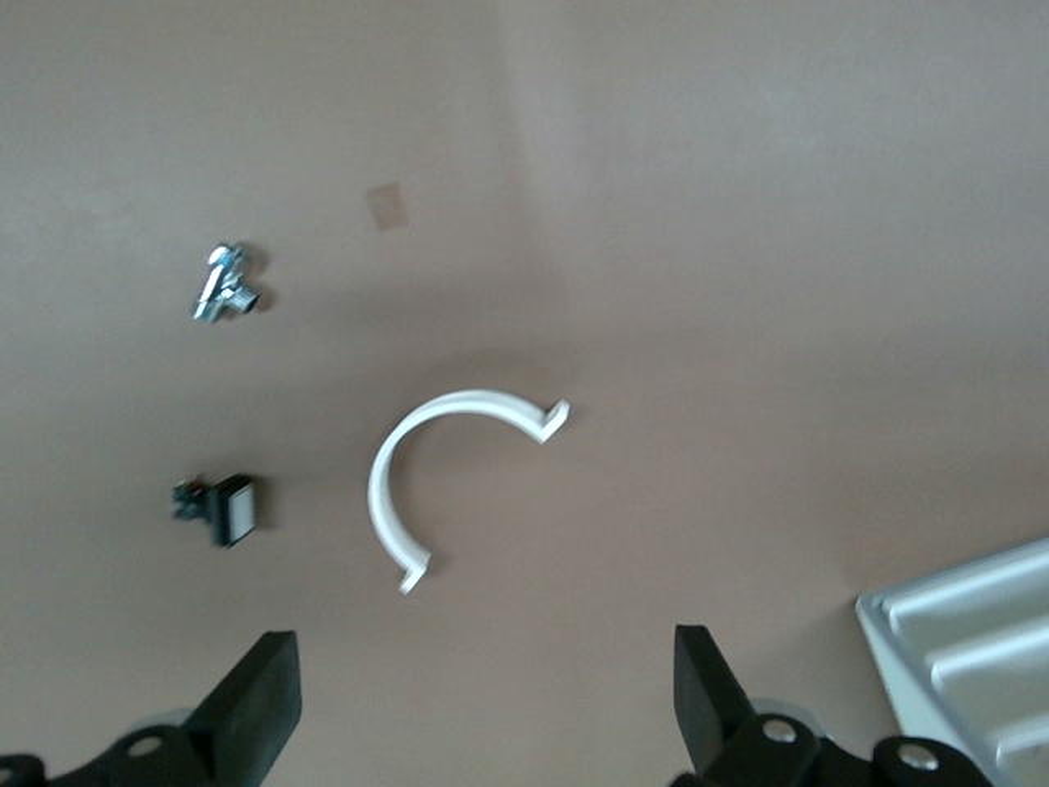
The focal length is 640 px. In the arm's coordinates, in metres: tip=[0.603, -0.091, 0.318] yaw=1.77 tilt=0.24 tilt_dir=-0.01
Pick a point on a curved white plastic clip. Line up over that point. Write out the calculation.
Curved white plastic clip: at (500, 405)
Spot straight below the gripper: (535, 347)
Gap right in the image ≈ -0.025 m
Gap up in the image ≈ -0.039 m
Image right, in the arm's axes = (cos(yaw), sin(yaw)) = (cos(1.77), sin(1.77)) = (-0.198, 0.980)
Image up, in the arm's axes = (-sin(yaw), cos(yaw)) = (-0.980, -0.198)
Move = gap right × image right + gap up × image up = -0.025 × (-0.198, 0.980) + (-0.039) × (-0.980, -0.198) = (0.043, -0.017) m
Goal = tip + move = (0.603, -0.091) + (0.043, -0.017) = (0.646, -0.108) m
Length of the move = √(0.043² + (-0.017)²) = 0.046 m
Already lined up (within 0.02 m)? 0.046 ≥ 0.02, so no
